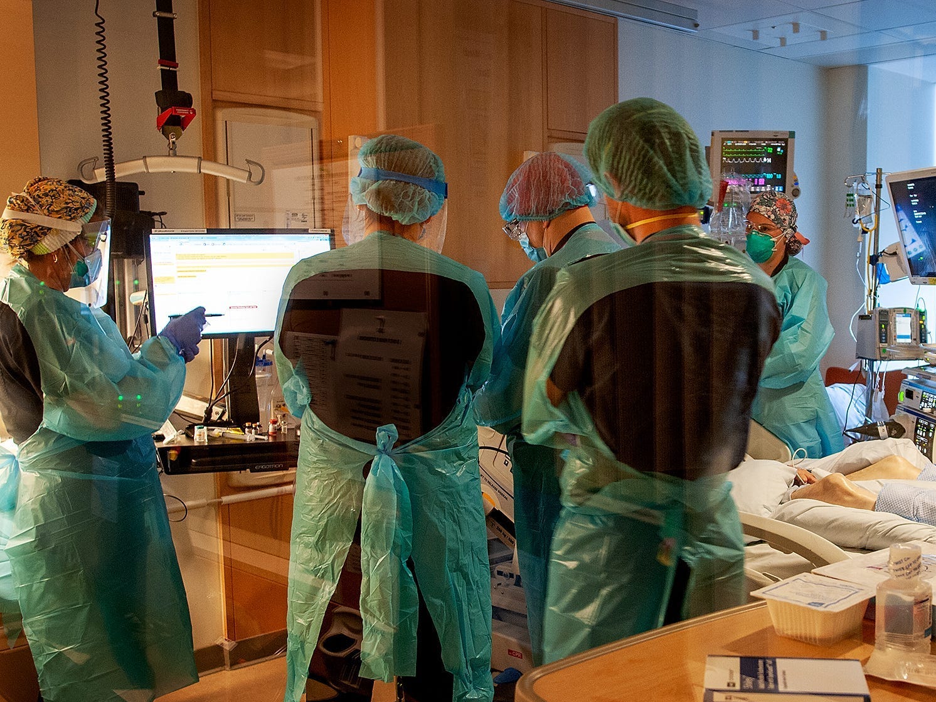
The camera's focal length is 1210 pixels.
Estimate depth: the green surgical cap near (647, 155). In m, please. 2.22m
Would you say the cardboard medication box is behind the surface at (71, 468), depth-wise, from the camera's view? no
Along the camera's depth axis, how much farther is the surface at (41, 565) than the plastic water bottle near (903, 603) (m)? 0.66m
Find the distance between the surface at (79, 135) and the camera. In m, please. 2.38m
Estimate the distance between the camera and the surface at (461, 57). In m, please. 2.58m
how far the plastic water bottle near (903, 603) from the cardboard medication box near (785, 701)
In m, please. 0.30m
